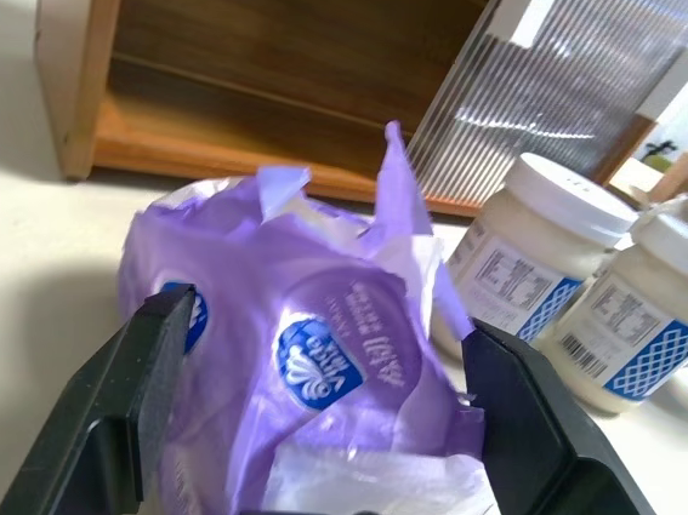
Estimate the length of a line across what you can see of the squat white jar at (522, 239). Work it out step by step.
True size ≈ 5.4 cm
Opposite edges: (482, 210), (581, 283)
Size in the image = √((581 - 482)² + (283 - 210)²) = 123 px
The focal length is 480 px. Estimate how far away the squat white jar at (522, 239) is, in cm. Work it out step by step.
Distance from the camera = focal length × true size / size in the image = 480 × 5.4 / 123 = 21.1 cm
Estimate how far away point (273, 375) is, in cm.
10.0
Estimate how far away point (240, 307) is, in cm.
10.9
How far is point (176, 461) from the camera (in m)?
0.103
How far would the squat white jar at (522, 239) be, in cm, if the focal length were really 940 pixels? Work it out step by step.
Distance from the camera = focal length × true size / size in the image = 940 × 5.4 / 123 = 41.3 cm
